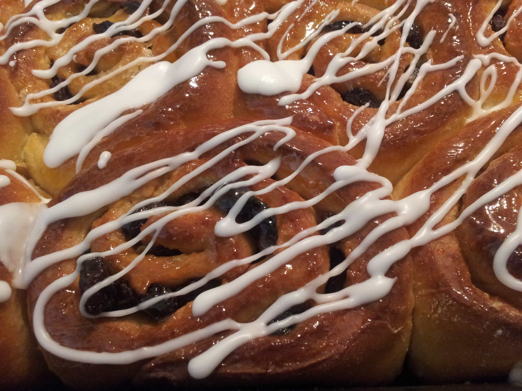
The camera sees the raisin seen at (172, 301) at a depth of 12.8 centimeters.
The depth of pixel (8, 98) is 15.1 centimeters.
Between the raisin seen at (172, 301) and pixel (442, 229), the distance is 6.1 centimeters.
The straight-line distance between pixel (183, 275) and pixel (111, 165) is 3.1 centimeters.
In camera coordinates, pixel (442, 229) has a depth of 13.3 centimeters.
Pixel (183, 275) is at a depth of 12.9 centimeters.
